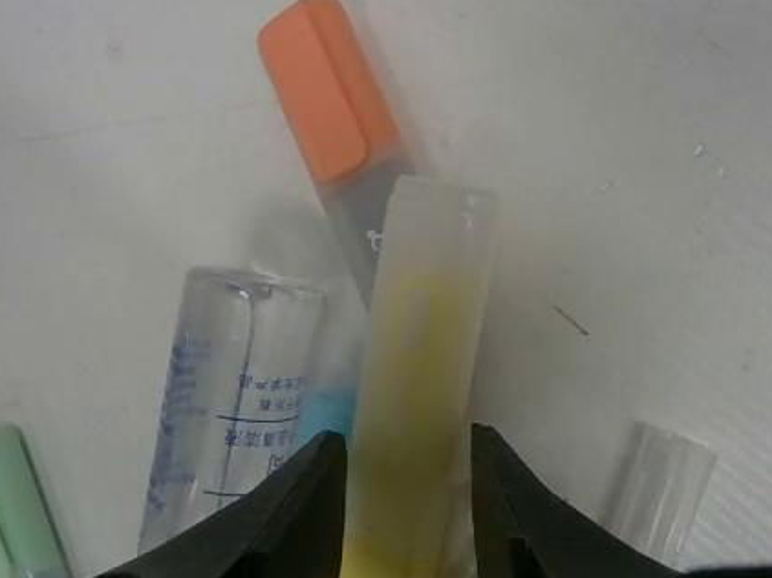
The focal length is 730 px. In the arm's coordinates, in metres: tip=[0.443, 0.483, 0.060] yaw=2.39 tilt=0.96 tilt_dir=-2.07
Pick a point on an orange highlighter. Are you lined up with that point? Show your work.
Orange highlighter: at (333, 105)
Going straight down, the gripper lands at: (408, 446)
Error right in the picture ~ -0.019 m
Error up in the picture ~ 0.076 m
Picture right, in the arm's axes = (cos(yaw), sin(yaw)) = (cos(2.39), sin(2.39)) = (-0.731, 0.683)
Picture up, in the arm's axes = (-sin(yaw), cos(yaw)) = (-0.683, -0.731)
Move = error right * picture right + error up * picture up = -0.019 * (-0.731, 0.683) + 0.076 * (-0.683, -0.731) = (-0.038, -0.069) m
Target = tip + move = (0.443, 0.483) + (-0.038, -0.069) = (0.405, 0.414) m
Length of the move = sqrt((-0.038)**2 + (-0.069)**2) = 0.079 m
Lined up (within 0.02 m)? 0.079 >= 0.02, so no
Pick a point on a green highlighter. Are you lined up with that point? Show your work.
Green highlighter: at (10, 538)
Going straight down, the gripper lands at: (408, 446)
Error right in the picture ~ -0.134 m
Error up in the picture ~ -0.031 m
Picture right, in the arm's axes = (cos(yaw), sin(yaw)) = (cos(2.39), sin(2.39)) = (-0.731, 0.683)
Picture up, in the arm's axes = (-sin(yaw), cos(yaw)) = (-0.683, -0.731)
Move = error right * picture right + error up * picture up = -0.134 * (-0.731, 0.683) + (-0.031) * (-0.683, -0.731) = (0.119, -0.069) m
Target = tip + move = (0.443, 0.483) + (0.119, -0.069) = (0.562, 0.414) m
Length of the move = sqrt(0.119**2 + (-0.069)**2) = 0.138 m
Lined up (within 0.02 m)? 0.138 >= 0.02, so no
